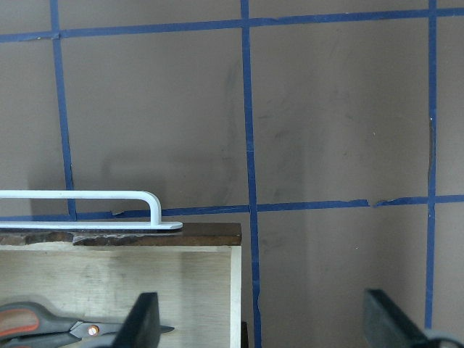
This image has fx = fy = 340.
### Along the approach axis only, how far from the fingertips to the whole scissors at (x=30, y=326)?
0.171 m

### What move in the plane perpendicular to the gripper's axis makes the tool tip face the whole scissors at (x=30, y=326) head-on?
left 0.220 m, then down 0.113 m

